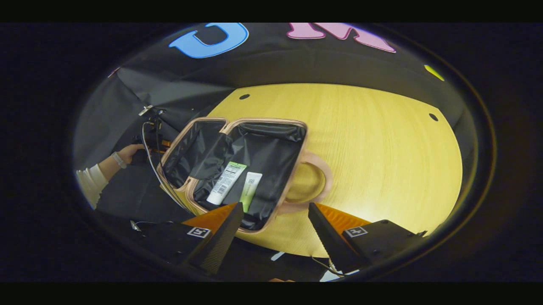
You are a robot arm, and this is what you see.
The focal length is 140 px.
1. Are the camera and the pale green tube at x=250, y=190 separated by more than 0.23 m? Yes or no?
yes
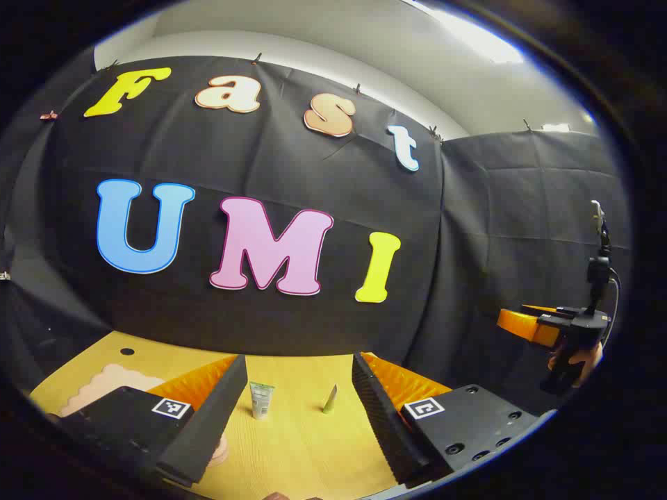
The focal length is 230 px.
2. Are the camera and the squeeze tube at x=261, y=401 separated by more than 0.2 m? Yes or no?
yes
